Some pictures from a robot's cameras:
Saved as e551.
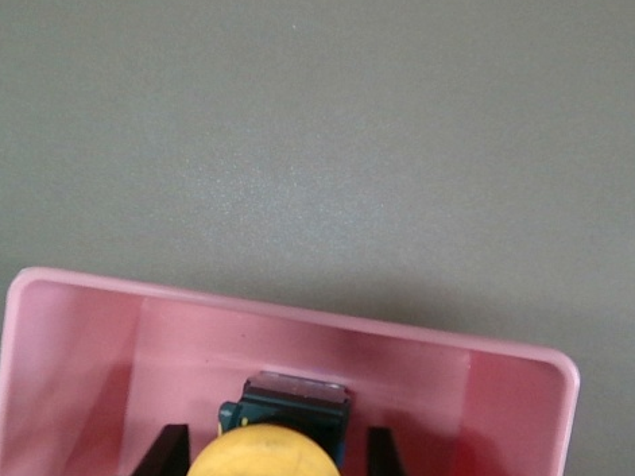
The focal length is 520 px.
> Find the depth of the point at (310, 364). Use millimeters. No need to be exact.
194
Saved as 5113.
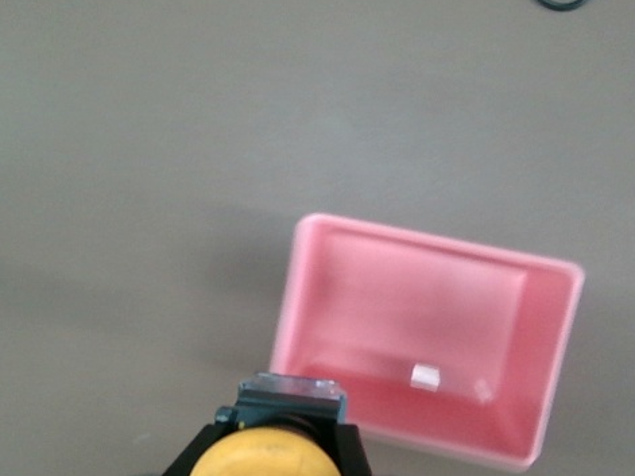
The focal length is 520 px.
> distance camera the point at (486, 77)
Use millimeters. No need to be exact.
323
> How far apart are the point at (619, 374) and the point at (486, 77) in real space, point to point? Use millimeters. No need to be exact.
202
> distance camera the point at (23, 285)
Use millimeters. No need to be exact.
368
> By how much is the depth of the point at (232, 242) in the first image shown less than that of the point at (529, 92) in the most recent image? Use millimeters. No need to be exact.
122
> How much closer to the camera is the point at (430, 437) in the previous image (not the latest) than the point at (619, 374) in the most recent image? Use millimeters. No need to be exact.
128
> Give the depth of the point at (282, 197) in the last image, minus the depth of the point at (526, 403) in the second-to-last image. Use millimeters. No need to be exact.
198
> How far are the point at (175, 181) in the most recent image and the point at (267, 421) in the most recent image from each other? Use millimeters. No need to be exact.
237
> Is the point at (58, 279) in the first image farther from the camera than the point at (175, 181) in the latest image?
No.
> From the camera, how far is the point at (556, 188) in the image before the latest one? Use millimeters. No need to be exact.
193
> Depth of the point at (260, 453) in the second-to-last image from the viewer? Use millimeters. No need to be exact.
115
